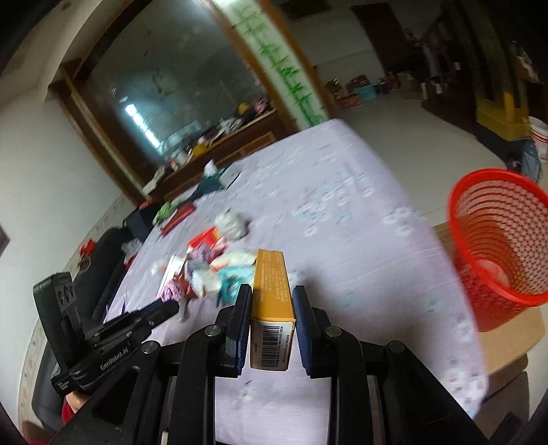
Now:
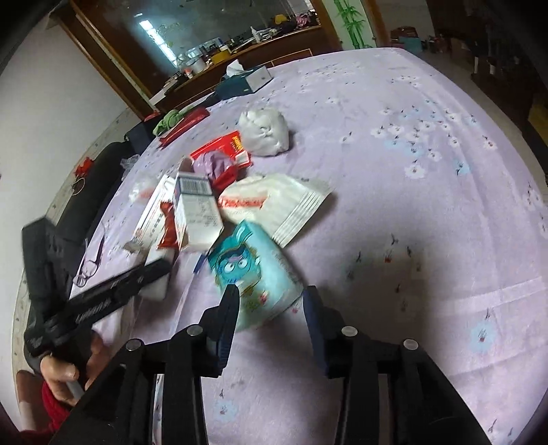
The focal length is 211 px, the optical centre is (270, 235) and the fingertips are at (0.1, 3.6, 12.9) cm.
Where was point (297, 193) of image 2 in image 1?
[242, 259]
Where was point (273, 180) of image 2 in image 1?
[233, 254]
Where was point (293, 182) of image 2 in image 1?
[240, 254]
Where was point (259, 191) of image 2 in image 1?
[226, 260]
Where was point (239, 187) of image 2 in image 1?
[218, 259]
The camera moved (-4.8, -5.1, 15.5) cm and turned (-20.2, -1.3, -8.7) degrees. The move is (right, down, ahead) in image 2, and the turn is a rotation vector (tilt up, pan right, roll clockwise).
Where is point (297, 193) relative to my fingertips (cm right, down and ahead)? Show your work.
Match in image 1: (242, 259)
Lens distortion: small
With the camera's turn undone = (242, 259) rotated by (20.2, 1.3, 8.7) degrees = (249, 180)
Disparity in x = 249 - 297 = -48 px
Pixels from centre = 249 - 270 = -21 px
Depth = (focal length × move right - pixels from centre × move ahead) / disparity = (211 × (-4.8) - (-21) × 15.5) / (-48) = (-1012.8 - (-325.5)) / (-48) = -687.3 / (-48) = 14.3 cm
Right of the camera = (x - centre x) × depth / focal length = (297 - 270) × 14.3 / 211 = 1.8 cm
Down from the camera = (y - centre y) × depth / focal length = (193 - 235) × 14.3 / 211 = -2.8 cm
Offset = (right, down, depth) - fingertips = (1.8, -2.8, 14.3) - (0.1, 3.6, 12.9) = (1.7, -6.4, 1.4) cm
If I closed now, would that point be between the fingertips? no
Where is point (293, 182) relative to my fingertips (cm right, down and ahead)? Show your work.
Match in image 1: (240, 254)
Lens distortion: small
With the camera's turn undone = (240, 254) rotated by (20.2, 1.3, 8.7) degrees = (247, 174)
Disparity in x = 247 - 293 = -46 px
Pixels from centre = 247 - 270 = -23 px
Depth = (focal length × move right - pixels from centre × move ahead) / disparity = (211 × (-4.8) - (-23) × 15.5) / (-46) = (-1012.8 - (-356.5)) / (-46) = -656.3 / (-46) = 14.3 cm
Right of the camera = (x - centre x) × depth / focal length = (293 - 270) × 14.3 / 211 = 1.6 cm
Down from the camera = (y - centre y) × depth / focal length = (182 - 235) × 14.3 / 211 = -3.6 cm
Offset = (right, down, depth) - fingertips = (1.6, -3.6, 14.3) - (0.1, 3.6, 12.9) = (1.5, -7.2, 1.4) cm
If I closed now, would that point be between the fingertips? no
